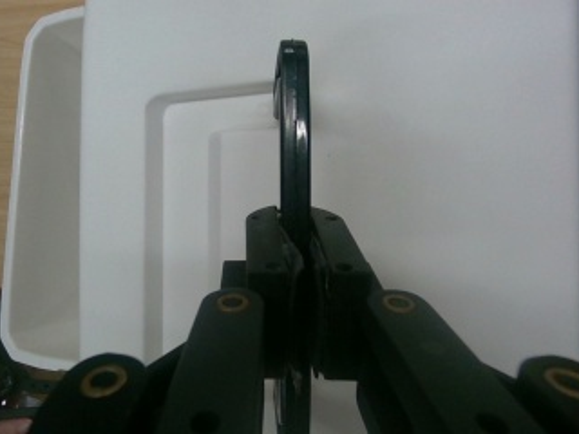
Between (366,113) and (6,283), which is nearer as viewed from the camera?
(366,113)

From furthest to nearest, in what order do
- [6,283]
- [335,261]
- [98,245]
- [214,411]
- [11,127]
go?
[11,127], [6,283], [98,245], [335,261], [214,411]

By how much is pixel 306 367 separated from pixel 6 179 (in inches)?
19.09

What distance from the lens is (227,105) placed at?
156 millimetres

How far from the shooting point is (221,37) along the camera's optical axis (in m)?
0.154

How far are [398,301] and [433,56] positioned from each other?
0.090 meters

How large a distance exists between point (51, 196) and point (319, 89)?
0.737 ft

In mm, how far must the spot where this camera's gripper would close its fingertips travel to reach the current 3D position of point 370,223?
33

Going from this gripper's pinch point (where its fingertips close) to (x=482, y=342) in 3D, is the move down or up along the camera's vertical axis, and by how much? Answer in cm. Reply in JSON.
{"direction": "down", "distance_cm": 2.9}

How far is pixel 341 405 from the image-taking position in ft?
0.371

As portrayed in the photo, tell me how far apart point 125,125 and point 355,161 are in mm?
96

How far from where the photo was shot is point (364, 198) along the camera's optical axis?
0.436 feet

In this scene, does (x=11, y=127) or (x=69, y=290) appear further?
(x=11, y=127)

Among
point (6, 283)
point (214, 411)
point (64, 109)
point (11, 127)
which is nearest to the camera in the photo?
point (214, 411)

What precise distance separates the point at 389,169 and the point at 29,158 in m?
0.240

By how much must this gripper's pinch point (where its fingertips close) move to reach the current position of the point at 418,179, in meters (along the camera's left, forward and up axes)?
(-0.041, 0.015, 0.018)

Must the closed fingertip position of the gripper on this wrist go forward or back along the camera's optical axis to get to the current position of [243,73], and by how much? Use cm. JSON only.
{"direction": "forward", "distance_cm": 3.6}

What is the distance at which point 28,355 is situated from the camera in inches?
8.91

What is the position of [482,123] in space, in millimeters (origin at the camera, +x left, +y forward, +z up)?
(-57, 122, 28)

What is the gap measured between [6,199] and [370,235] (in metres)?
0.462

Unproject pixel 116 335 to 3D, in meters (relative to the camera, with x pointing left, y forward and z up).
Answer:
(0.070, 0.154, -0.048)

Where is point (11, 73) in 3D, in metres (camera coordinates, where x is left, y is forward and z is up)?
(0.329, 0.438, 0.171)

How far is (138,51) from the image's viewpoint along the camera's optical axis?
6.35 inches

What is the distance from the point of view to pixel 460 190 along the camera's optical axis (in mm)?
123

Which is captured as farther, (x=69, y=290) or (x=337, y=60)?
(x=69, y=290)

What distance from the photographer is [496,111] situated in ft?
0.397

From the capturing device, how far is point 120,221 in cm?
15.8
